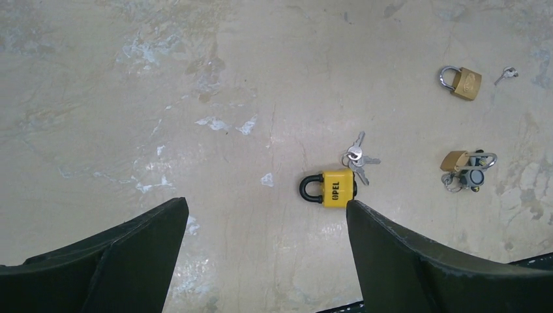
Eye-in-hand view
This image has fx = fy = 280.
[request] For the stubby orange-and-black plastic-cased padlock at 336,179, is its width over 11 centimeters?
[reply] no
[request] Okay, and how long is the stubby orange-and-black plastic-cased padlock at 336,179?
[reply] roughly 6.7 centimeters
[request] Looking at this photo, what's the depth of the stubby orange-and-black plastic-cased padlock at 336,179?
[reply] roughly 33.1 centimeters
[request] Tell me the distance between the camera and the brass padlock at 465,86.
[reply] roughly 37.0 centimeters
